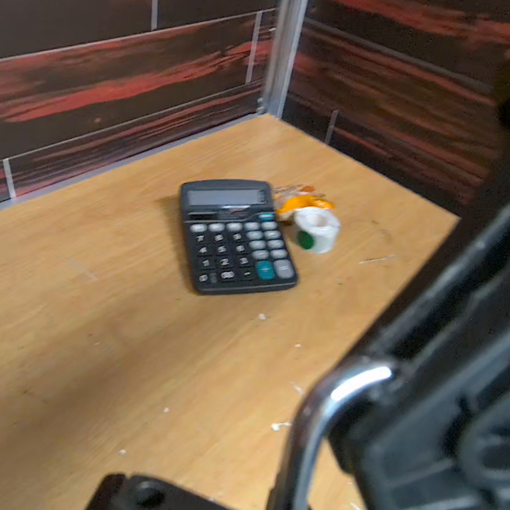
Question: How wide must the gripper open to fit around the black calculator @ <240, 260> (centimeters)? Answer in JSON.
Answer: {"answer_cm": 11.1}

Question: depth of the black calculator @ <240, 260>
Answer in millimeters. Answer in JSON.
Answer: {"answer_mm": 460}

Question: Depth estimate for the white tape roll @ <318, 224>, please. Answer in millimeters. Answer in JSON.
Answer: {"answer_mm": 504}

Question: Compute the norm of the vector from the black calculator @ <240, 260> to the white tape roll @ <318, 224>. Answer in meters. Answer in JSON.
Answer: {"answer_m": 0.116}

